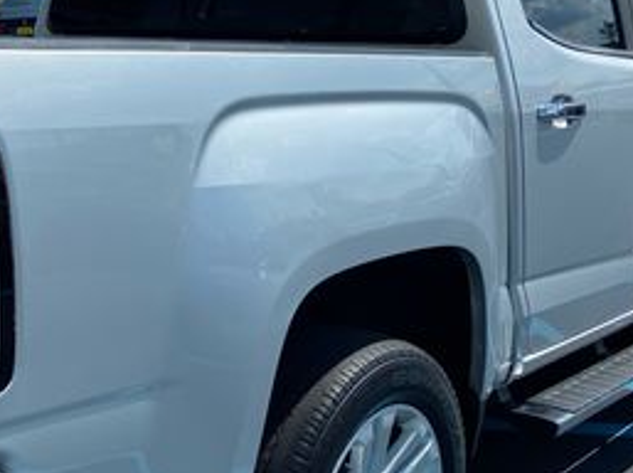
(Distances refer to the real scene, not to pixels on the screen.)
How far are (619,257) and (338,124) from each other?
169cm

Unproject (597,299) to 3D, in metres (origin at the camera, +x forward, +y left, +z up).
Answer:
(4.04, -0.91, -0.20)

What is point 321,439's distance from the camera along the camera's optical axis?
2741mm

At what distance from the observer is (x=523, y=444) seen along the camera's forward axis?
4.87 m

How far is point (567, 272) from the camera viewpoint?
383cm

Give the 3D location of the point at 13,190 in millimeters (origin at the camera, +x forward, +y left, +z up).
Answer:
(2080, 521, 78)

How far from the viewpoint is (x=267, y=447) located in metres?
2.72

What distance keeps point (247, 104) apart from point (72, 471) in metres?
0.81

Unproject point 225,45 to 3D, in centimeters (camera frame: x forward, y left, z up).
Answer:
(258, 19, 40)

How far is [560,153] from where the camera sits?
3650 mm

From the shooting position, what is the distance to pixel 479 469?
15.2 ft

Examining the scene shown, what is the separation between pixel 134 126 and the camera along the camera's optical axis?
2.26 metres

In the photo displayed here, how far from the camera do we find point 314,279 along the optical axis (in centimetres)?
268

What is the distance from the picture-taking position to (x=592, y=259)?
3954mm
